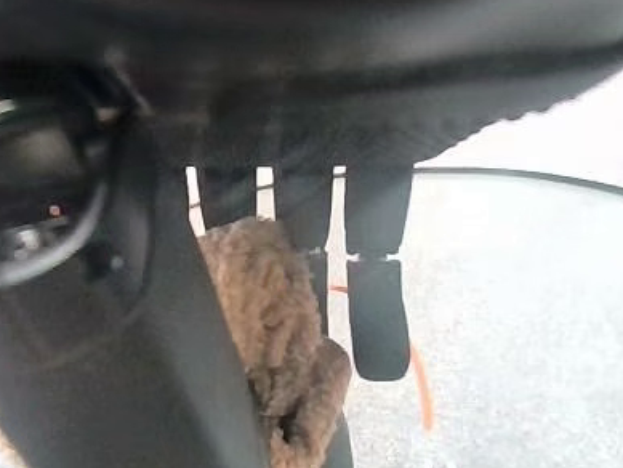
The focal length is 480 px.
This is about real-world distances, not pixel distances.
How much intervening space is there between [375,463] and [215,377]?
108 millimetres

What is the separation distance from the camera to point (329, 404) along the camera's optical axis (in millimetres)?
99

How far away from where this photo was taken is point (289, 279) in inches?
4.05

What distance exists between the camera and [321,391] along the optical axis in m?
0.099

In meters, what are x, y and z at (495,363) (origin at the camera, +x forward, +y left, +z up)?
(0.164, -0.061, -0.043)

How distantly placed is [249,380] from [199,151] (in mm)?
46

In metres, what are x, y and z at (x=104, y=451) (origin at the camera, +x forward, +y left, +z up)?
(0.062, 0.029, -0.030)

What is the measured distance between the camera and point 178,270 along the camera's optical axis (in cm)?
6.3

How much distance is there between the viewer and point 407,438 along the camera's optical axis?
0.516 ft

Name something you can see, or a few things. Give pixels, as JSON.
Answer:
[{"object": "cloth", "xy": [273, 326]}]

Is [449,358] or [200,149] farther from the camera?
[449,358]

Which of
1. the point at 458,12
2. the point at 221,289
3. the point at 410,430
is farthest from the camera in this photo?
the point at 410,430

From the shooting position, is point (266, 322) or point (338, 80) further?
point (266, 322)

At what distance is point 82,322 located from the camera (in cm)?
5.3

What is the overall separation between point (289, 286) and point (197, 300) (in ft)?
0.122

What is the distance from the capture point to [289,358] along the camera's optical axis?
97 millimetres

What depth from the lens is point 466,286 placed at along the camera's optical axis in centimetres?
19.0
